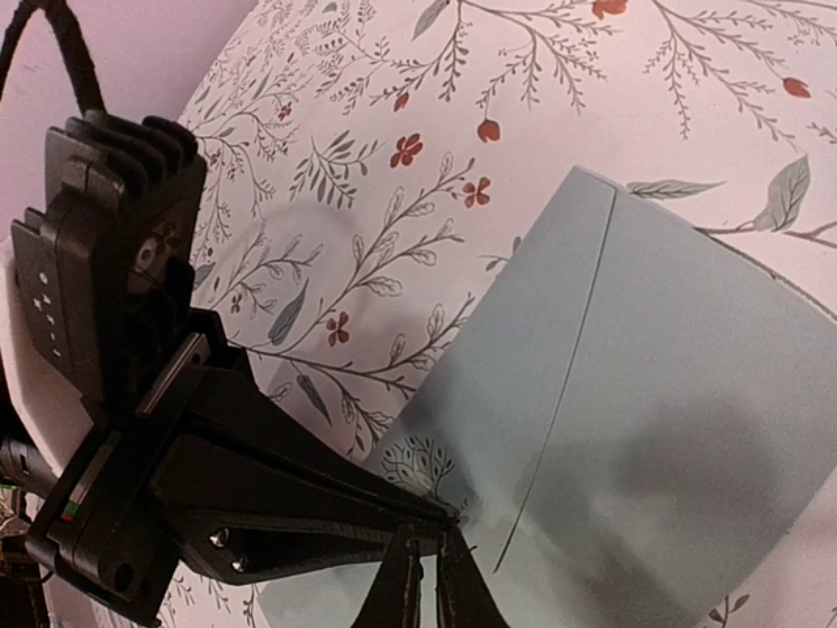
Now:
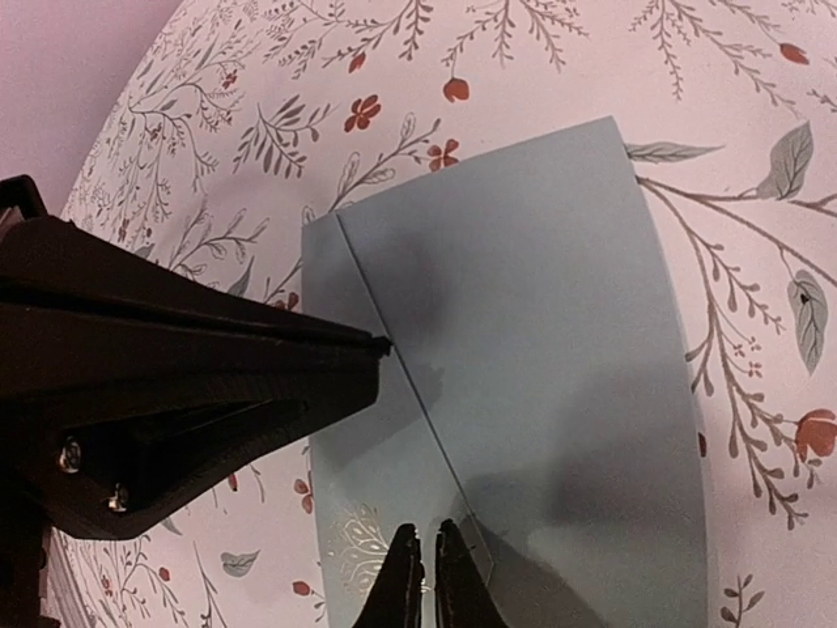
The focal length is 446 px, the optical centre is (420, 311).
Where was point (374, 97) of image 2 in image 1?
[417, 136]
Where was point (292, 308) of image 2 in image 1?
[341, 325]
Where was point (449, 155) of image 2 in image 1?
[481, 192]
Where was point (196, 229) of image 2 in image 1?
[255, 251]
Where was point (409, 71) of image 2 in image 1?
[448, 112]
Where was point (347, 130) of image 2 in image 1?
[392, 165]
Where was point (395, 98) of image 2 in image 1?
[435, 137]
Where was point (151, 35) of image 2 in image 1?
[207, 61]
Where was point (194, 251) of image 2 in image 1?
[253, 271]
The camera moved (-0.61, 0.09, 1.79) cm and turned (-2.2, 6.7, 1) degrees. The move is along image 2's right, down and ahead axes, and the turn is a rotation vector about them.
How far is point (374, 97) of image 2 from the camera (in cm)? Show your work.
In image 1: (417, 136)
Lens distortion: too large to triangulate
Depth ≈ 15.6 cm
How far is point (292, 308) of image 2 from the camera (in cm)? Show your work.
In image 1: (341, 325)
Lens distortion: small
Without the rotation = (341, 325) rotated by (2.2, -6.7, -1) degrees = (286, 310)
Shift in x = 286 - 292 = -6 px, too small to triangulate
Depth ≈ 15.3 cm
